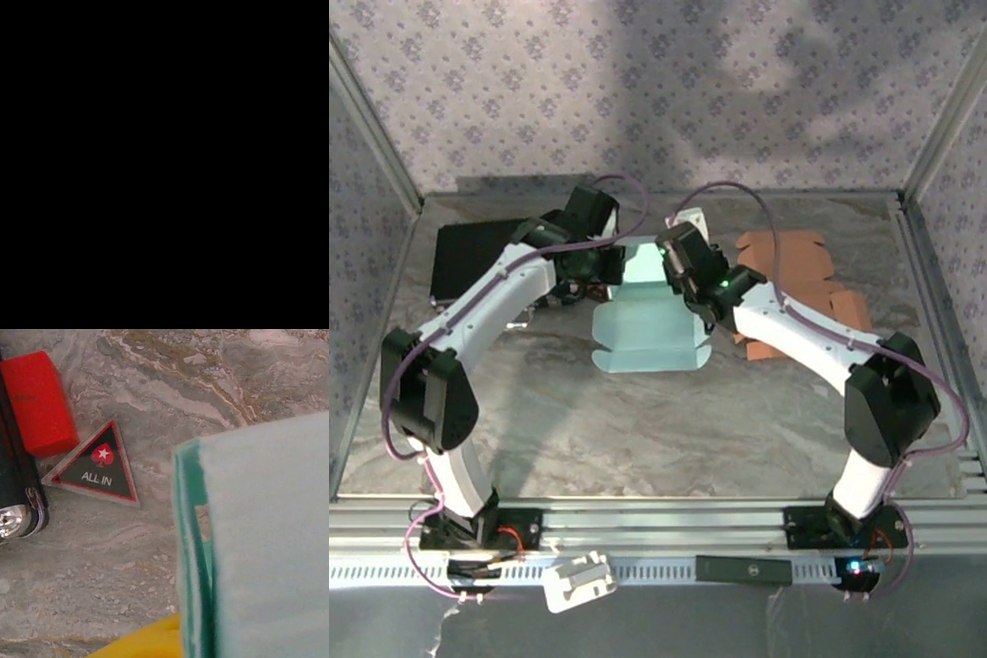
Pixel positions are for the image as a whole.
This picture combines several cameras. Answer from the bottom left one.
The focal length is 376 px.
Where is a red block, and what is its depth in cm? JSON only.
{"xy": [38, 403], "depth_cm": 23.3}
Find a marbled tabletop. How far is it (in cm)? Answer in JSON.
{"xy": [285, 347], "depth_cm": 28.8}
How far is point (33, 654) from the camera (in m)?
0.25
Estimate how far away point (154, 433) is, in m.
0.27
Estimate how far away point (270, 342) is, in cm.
28.7
